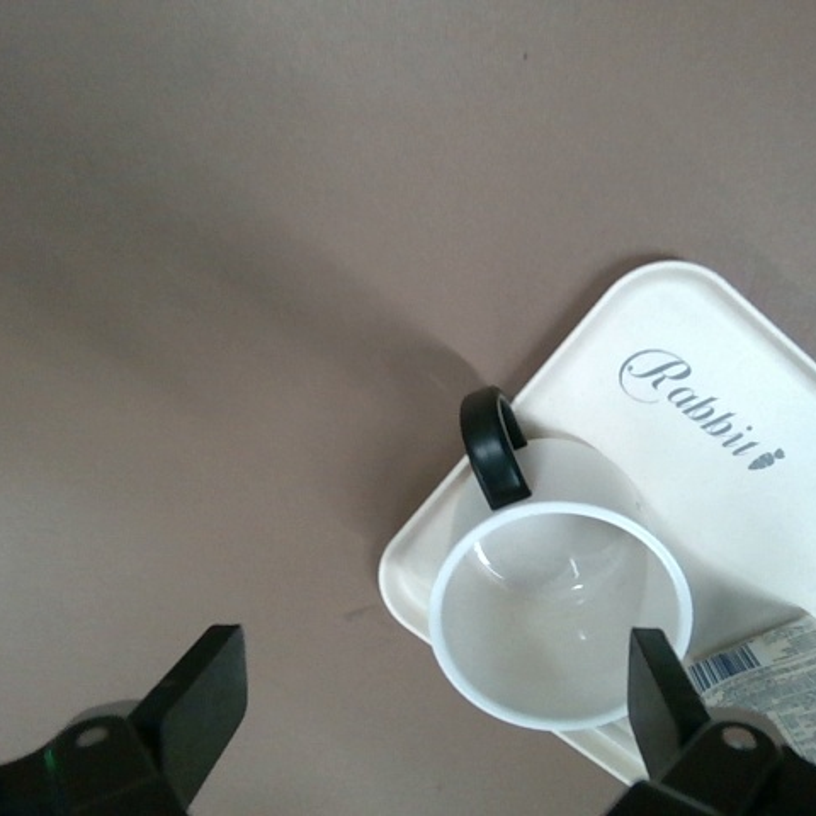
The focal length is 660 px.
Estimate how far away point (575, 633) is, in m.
0.305
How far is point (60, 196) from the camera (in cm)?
28.8
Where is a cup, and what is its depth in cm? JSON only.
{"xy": [558, 565], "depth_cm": 32.3}
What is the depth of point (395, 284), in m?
0.294
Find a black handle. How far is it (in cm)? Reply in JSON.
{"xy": [493, 434], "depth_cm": 23.6}
